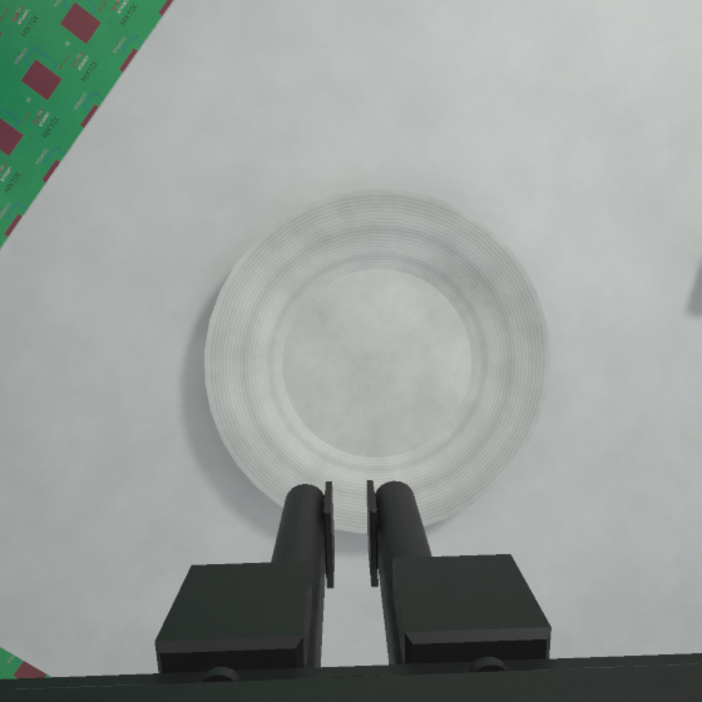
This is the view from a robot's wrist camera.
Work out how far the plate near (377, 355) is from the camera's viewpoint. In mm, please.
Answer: Roughly 319 mm from the viewpoint.
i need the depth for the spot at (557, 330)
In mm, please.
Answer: Estimated at 330 mm.
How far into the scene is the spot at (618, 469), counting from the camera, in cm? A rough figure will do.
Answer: I'd say 34 cm.
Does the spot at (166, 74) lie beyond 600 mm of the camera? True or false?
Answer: False
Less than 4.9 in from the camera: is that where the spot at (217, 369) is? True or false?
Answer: False
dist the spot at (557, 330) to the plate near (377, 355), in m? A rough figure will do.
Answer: Roughly 0.12 m in a straight line.
